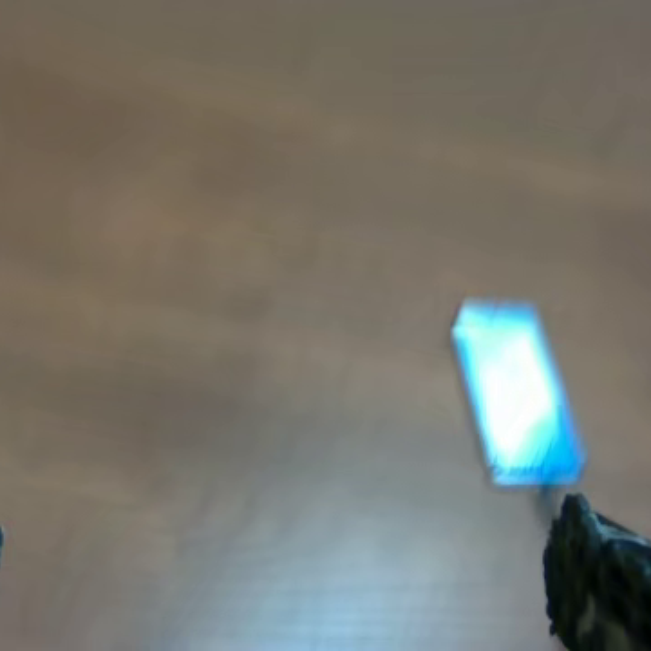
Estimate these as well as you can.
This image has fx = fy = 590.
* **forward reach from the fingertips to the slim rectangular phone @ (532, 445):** 31.6 centimetres
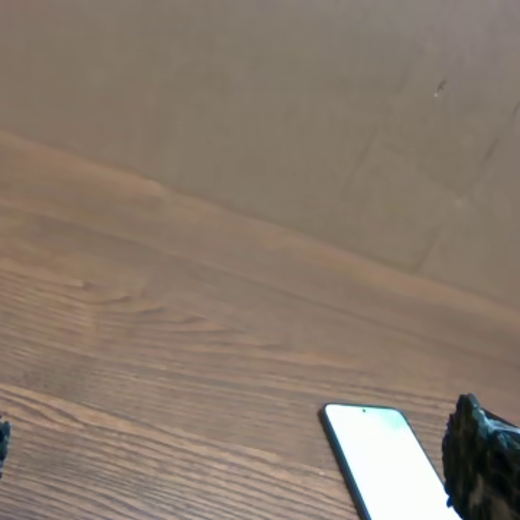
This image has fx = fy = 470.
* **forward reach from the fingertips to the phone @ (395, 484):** 14.7 centimetres
